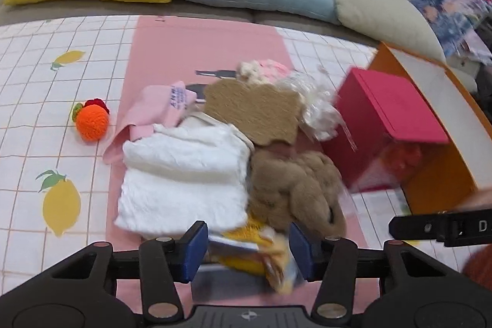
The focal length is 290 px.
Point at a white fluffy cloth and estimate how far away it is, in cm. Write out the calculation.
Pixel: (186, 183)
Edge pixels: (123, 180), (245, 180)
Apparent size = 245 - 123 = 122 px
Real size: about 11.6 cm
Distance from the camera = focal length * real size / apparent size = 290 * 11.6 / 122 = 27.6 cm
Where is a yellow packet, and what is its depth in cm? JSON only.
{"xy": [255, 248], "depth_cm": 23.5}
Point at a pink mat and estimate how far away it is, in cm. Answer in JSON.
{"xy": [209, 48], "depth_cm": 47.7}
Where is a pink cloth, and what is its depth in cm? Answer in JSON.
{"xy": [155, 109], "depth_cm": 33.3}
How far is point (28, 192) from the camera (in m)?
0.251
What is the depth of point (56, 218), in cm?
24.7
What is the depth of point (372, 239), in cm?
32.7
